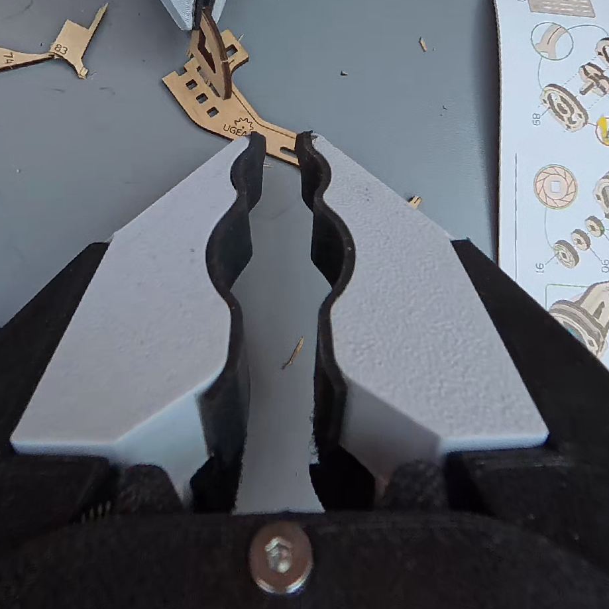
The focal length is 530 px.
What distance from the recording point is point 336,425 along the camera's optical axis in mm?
80

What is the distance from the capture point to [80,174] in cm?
16.4

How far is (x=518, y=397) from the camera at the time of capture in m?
0.07

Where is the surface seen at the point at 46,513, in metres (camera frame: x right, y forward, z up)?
(-0.028, 0.063, -0.021)

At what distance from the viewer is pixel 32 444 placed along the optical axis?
0.07m

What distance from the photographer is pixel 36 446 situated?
2.69 inches

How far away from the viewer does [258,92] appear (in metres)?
0.17

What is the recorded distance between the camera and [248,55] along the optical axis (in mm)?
167

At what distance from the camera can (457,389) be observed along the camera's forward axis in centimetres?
7.5

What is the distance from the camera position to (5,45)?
162 mm
